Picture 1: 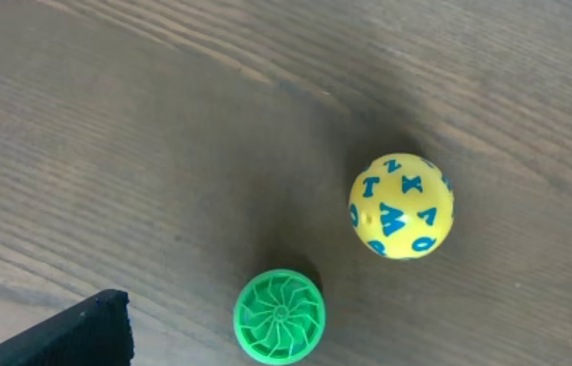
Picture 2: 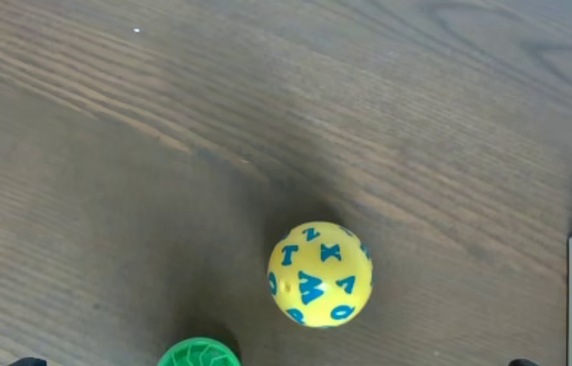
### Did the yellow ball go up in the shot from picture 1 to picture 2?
no

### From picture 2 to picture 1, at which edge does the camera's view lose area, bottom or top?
top

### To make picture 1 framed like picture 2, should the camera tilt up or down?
up

